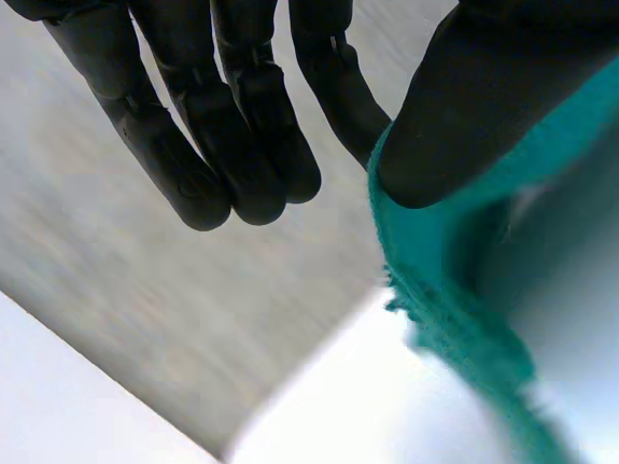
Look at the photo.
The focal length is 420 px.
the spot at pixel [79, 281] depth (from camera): 51 cm
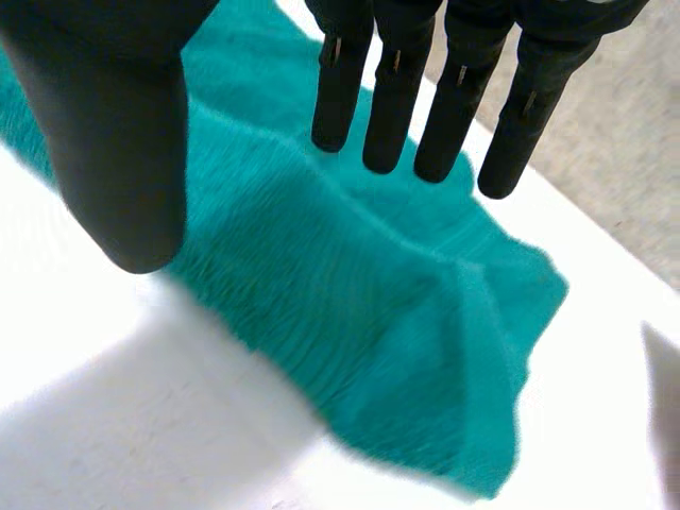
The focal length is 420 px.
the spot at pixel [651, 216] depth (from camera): 52 cm
